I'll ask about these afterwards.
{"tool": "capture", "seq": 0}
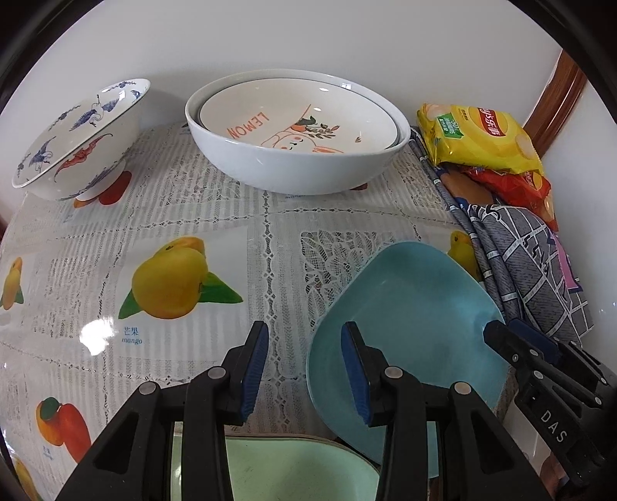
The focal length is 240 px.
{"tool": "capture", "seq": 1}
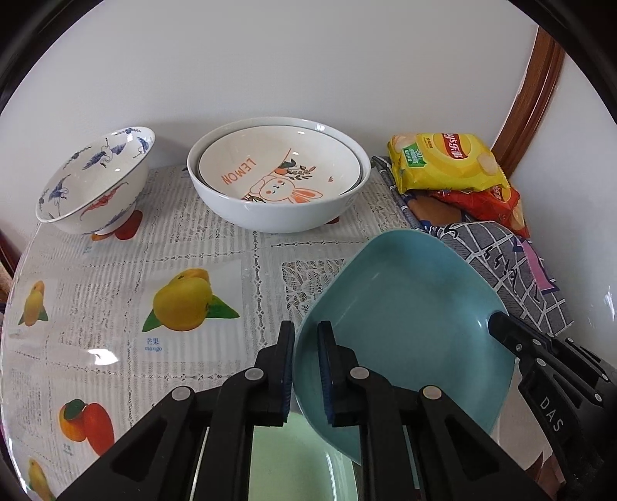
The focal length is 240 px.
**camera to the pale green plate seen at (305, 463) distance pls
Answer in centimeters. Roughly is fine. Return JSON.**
{"answer_cm": 13}

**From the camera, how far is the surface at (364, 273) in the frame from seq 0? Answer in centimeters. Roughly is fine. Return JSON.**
{"answer_cm": 14}

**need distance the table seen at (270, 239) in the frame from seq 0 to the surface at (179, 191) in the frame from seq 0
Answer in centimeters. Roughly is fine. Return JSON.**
{"answer_cm": 10}

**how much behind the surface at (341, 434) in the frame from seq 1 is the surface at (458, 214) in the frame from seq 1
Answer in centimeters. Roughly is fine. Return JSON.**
{"answer_cm": 22}

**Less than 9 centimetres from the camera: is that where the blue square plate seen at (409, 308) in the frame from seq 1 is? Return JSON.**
{"answer": false}

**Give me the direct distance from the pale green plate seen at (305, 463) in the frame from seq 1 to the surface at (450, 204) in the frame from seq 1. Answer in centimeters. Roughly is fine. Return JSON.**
{"answer_cm": 38}

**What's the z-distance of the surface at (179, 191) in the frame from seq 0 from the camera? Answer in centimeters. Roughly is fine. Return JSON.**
{"answer_cm": 18}

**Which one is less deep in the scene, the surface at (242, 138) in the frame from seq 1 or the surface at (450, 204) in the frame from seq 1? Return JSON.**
{"answer": "surface at (242, 138) in the frame from seq 1"}

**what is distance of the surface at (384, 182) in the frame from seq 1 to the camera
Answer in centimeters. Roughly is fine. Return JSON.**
{"answer_cm": 34}

